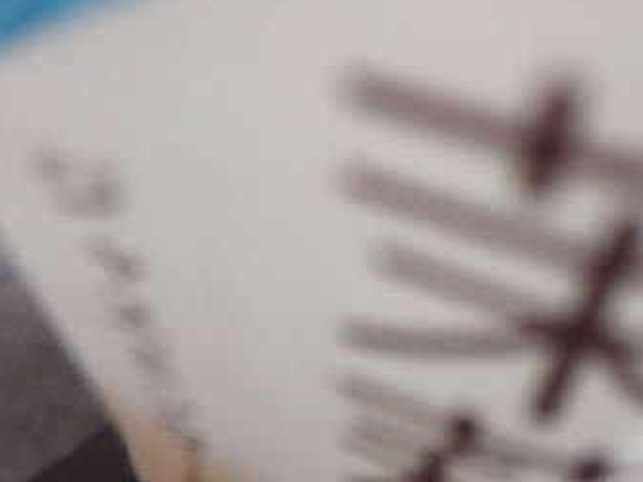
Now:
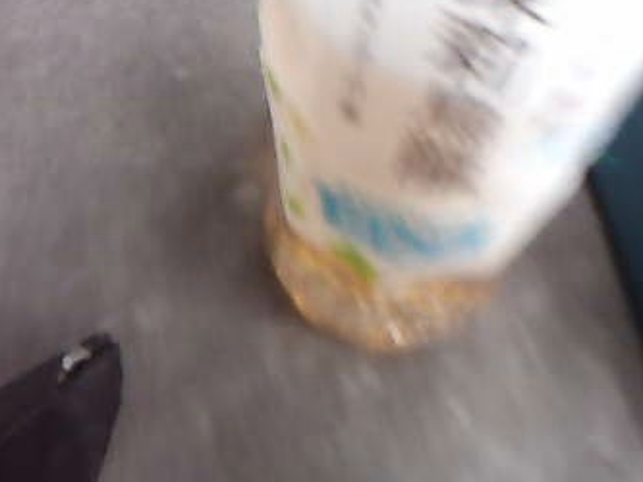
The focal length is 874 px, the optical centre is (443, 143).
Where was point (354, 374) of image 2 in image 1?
out of view
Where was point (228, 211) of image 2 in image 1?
hidden
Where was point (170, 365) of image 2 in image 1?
out of view
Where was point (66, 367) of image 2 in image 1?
on the gripper
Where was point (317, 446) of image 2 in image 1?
out of view
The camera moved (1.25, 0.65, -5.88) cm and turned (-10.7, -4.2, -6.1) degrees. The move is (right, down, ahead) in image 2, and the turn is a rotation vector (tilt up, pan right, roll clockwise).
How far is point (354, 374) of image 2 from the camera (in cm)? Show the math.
Same point in image 1: out of view, so can't triangulate
Depth by eye: about 23.0 cm
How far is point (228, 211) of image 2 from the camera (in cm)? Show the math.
Same point in image 1: hidden, so can't triangulate
Depth by eye: about 24.5 cm
